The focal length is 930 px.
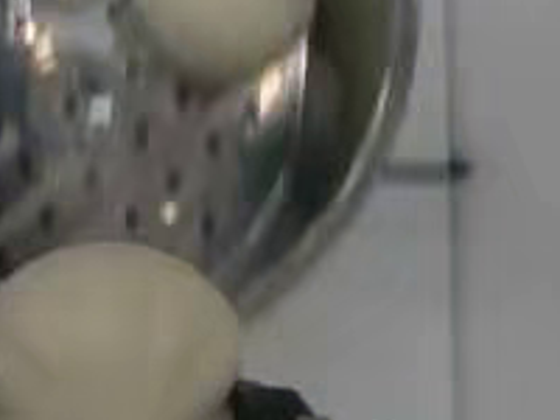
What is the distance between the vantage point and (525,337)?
56.3 cm

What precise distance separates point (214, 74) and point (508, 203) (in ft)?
0.89

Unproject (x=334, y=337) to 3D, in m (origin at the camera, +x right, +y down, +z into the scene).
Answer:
(0.028, 0.074, 0.560)

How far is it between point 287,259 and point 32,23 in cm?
14.5

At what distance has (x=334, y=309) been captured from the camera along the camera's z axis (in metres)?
0.56

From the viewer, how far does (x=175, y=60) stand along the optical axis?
37.6 centimetres

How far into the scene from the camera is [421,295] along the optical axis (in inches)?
23.25

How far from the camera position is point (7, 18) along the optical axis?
360 millimetres

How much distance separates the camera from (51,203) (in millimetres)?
358

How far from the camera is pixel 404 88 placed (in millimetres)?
343

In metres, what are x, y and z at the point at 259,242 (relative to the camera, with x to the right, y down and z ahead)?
(-0.010, 0.012, 0.368)

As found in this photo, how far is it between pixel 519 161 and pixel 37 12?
12.69 inches

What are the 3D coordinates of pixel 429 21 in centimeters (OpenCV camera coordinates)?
(9.2, -12.2, 63.0)

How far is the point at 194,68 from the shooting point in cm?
37.5

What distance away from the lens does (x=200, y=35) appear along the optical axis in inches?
14.24

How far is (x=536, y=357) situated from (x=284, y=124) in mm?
241
